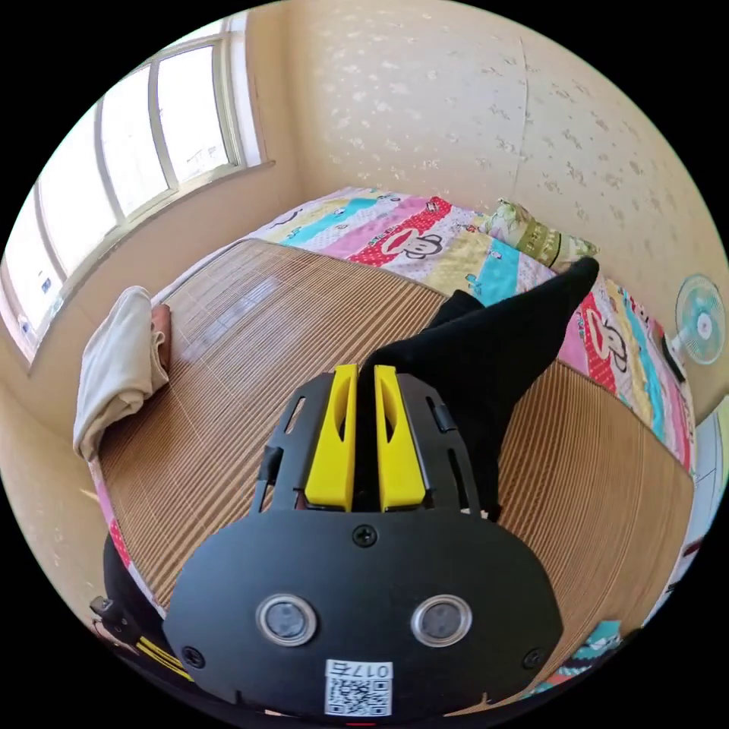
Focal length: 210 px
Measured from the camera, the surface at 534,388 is 320 millimetres away.
